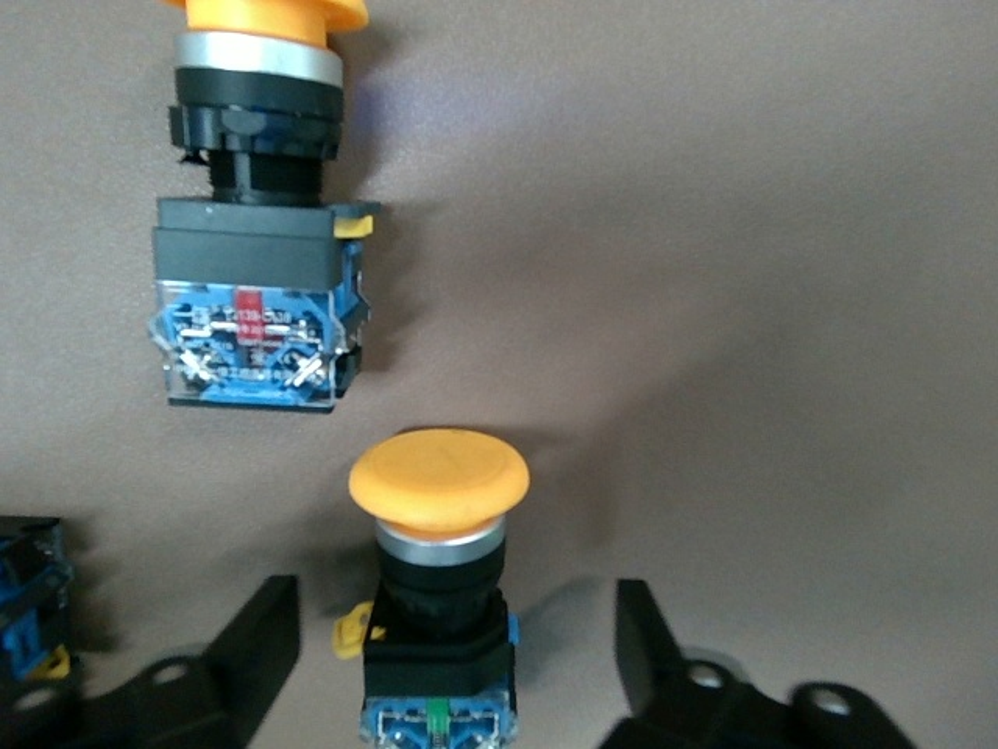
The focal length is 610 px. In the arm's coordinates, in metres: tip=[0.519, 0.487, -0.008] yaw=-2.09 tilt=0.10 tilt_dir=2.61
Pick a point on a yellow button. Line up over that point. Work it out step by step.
Yellow button: pixel (437, 578)
Spot straight below the gripper: (463, 596)
Gap right in the image ≈ -0.002 m
Gap up in the image ≈ 0.026 m
Image right, in the arm's axes = (cos(yaw), sin(yaw)) = (cos(-2.09), sin(-2.09)) = (-0.496, -0.868)
Image up, in the arm's axes = (-sin(yaw), cos(yaw)) = (0.868, -0.496)
Move = gap right × image right + gap up × image up = -0.002 × (-0.496, -0.868) + 0.026 × (0.868, -0.496) = (0.024, -0.011) m
Goal = tip + move = (0.519, 0.487) + (0.024, -0.011) = (0.543, 0.476) m
Length of the move = √(0.024² + (-0.011)²) = 0.026 m
Lined up already (within 0.02 m)? 0.026 ≥ 0.02, so no
